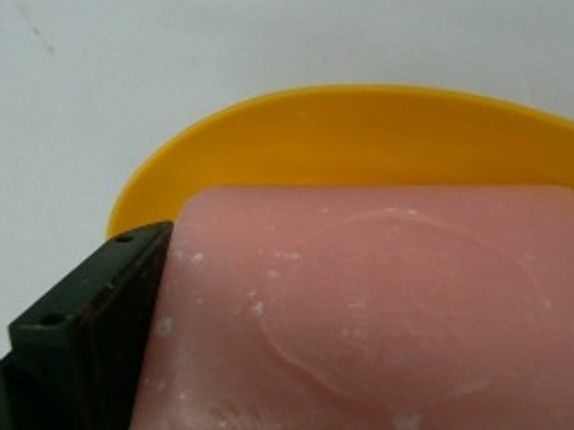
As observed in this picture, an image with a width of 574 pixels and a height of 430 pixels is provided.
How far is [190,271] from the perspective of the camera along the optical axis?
79 mm

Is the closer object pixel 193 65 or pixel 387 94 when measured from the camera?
pixel 387 94

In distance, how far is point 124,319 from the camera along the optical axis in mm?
76

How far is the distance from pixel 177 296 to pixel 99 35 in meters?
0.17

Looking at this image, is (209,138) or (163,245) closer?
(163,245)

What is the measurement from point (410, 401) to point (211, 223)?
4.2cm

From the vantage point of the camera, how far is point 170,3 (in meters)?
0.20

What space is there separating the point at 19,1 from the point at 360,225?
0.22 m

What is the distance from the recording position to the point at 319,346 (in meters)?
0.07

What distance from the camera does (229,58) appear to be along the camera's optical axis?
18.2cm

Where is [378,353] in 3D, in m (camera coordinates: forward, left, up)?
(0.067, -0.013, -0.019)

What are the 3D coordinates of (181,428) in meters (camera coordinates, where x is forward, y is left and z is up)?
(0.065, 0.013, -0.028)

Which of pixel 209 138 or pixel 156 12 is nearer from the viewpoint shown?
pixel 209 138

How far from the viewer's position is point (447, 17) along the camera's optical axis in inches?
6.11

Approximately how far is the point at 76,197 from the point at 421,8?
5.50 inches

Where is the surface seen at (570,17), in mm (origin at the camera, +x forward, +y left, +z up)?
(141, -84, 59)

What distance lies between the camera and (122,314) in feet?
0.25

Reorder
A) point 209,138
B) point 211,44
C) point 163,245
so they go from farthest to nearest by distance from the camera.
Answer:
point 211,44 → point 209,138 → point 163,245

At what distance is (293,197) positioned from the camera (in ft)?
0.28

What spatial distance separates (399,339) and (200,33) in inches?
6.11

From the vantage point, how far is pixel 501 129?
0.298 ft

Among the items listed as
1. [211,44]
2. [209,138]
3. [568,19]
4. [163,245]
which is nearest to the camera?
[163,245]
